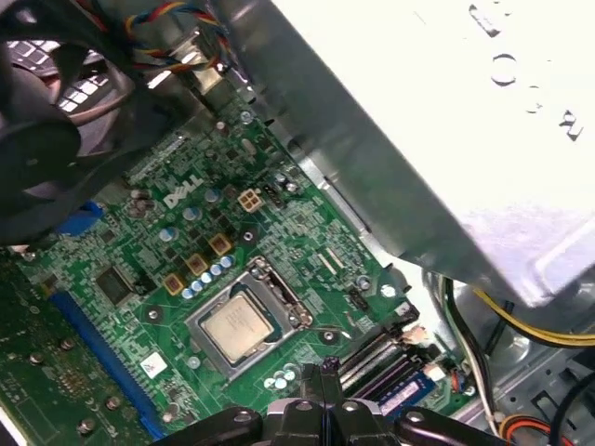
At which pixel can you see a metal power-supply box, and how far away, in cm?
[418,122], 7.4 cm

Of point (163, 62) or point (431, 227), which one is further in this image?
point (163, 62)

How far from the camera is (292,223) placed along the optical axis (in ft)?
0.713

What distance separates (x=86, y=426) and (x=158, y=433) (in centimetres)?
4.5

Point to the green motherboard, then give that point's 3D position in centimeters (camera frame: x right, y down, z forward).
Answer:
[139, 241], at (-9.5, 0.8, 22.3)

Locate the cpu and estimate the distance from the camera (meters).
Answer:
(237, 329), 0.213 meters

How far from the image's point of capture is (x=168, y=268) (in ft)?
0.727

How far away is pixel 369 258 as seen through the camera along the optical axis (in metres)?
0.214

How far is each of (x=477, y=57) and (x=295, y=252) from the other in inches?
6.14

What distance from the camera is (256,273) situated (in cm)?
21.6

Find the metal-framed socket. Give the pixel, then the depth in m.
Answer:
(280, 296), 0.212 m

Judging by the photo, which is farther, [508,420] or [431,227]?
[508,420]

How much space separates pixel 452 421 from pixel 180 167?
189 mm

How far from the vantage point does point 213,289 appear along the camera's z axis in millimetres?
218

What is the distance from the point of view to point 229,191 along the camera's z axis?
217mm

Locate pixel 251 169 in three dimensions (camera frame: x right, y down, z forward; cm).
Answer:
(-2.6, -3.5, 21.9)

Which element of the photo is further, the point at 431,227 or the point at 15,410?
the point at 15,410

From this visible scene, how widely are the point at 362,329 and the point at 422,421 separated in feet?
0.392

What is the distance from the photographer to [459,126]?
0.074m

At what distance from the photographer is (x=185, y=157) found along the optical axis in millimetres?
222

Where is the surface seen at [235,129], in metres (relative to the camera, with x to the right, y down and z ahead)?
(-0.036, -0.059, 0.220)
